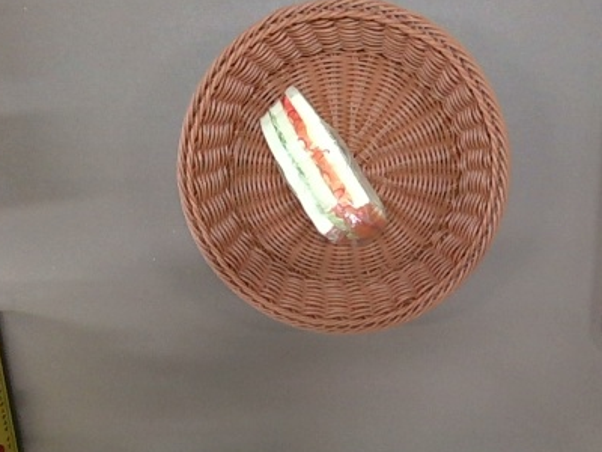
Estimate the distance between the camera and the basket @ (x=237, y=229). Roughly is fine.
572 millimetres
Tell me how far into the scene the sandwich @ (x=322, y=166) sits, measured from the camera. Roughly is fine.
476 millimetres
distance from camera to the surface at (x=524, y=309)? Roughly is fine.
588 millimetres
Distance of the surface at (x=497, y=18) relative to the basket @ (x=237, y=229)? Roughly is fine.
312 millimetres
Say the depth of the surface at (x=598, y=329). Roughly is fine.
586 millimetres
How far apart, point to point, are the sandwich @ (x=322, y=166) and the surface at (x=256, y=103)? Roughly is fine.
120 millimetres
